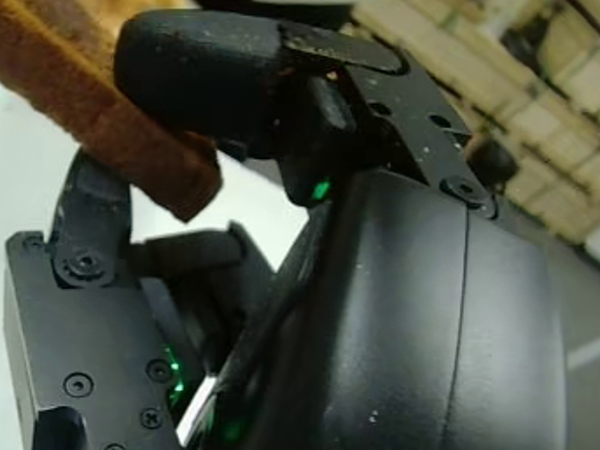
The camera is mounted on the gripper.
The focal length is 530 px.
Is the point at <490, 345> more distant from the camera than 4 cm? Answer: yes
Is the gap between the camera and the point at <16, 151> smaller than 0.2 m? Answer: no
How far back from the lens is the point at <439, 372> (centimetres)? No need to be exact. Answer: 6 cm
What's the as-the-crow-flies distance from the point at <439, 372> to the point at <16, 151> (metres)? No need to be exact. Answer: 0.34 m
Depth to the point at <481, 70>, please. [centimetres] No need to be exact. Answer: 402 cm
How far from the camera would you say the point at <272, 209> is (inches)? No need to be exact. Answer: 19 in
